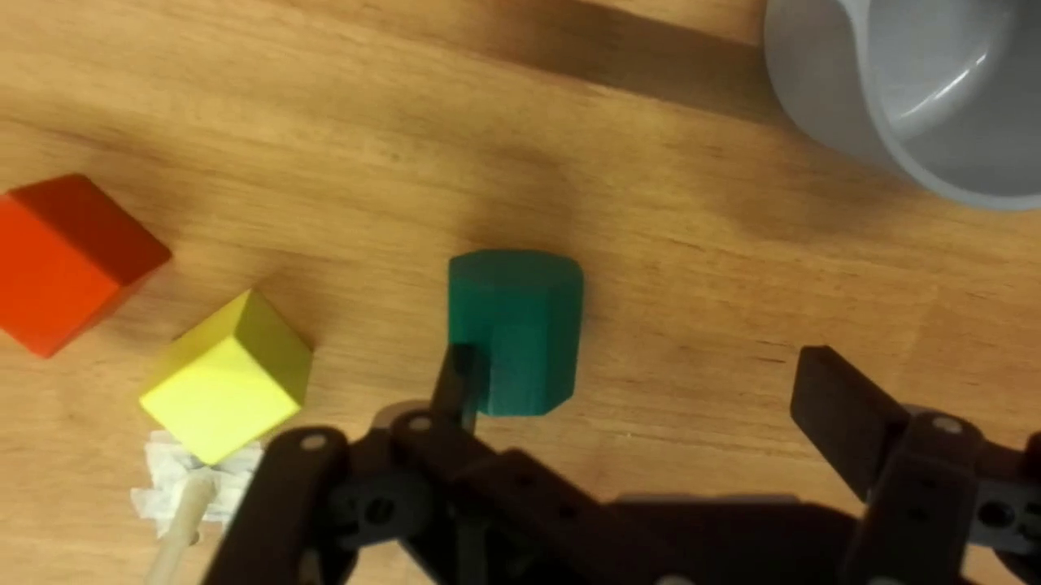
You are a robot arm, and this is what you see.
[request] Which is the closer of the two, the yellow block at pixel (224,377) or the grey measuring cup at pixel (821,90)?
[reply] grey measuring cup
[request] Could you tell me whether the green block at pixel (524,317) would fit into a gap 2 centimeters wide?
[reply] nope
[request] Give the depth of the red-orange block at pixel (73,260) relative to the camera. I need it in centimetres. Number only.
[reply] 14.7
